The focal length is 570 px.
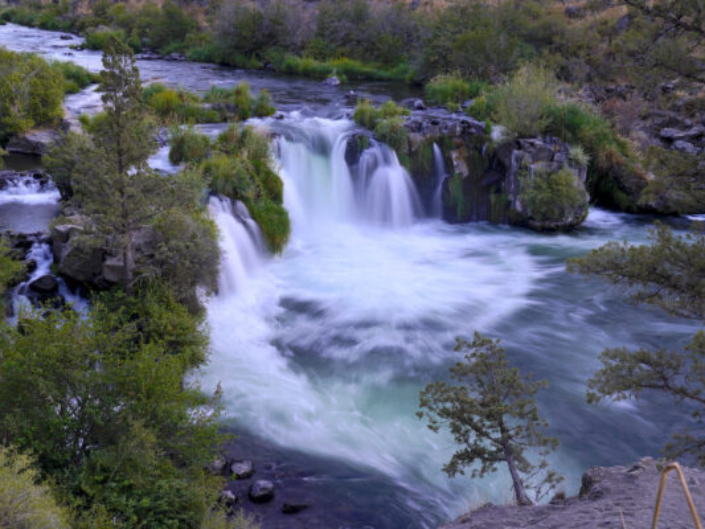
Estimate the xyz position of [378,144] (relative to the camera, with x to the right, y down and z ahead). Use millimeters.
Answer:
(865, -3935, 18752)

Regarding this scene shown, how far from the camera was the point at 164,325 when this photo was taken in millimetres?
9765

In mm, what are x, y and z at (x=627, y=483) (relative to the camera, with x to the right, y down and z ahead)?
(2716, 2162, 5682)

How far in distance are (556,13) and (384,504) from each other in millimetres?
34191

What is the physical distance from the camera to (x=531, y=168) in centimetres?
1821

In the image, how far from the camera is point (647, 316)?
529 inches

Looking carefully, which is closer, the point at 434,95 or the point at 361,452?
the point at 361,452

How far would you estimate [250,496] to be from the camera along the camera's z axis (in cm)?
754

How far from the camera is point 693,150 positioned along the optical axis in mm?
21761

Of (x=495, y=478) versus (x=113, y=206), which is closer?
(x=495, y=478)

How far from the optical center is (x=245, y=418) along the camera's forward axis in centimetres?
929

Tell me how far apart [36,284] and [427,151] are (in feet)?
40.8

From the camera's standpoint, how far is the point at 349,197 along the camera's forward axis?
1813cm

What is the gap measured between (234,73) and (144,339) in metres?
28.8

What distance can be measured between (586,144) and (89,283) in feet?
55.4

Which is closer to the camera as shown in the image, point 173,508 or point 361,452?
point 173,508

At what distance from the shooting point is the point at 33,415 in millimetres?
6306

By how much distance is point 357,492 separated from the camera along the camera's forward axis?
7944 mm

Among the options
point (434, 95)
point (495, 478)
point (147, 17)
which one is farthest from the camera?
point (147, 17)

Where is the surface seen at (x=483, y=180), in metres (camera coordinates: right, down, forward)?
(4.39, -2.82, 19.24)

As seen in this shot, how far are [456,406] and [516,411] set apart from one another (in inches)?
26.3

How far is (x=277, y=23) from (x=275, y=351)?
34055 mm

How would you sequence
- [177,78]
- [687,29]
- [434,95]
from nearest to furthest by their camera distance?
[687,29], [434,95], [177,78]
